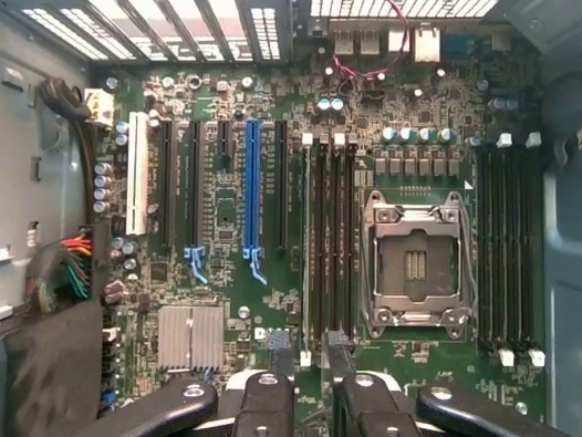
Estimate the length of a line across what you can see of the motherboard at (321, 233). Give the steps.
Physical size ≈ 30.5 cm
Edge pixels: (113, 239), (540, 227)
Apparent size = √((540 − 113)² + (239 − 227)²) = 427 px
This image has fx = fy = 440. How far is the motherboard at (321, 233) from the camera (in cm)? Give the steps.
Depth = focal length × physical size / apparent size = 440 × 30.5 / 427 = 31.4 cm
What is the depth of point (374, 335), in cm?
30.7
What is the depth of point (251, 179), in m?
0.306
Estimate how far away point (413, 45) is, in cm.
29.2
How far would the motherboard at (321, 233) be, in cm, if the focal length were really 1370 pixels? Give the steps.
Depth = focal length × physical size / apparent size = 1370 × 30.5 / 427 = 97.9 cm
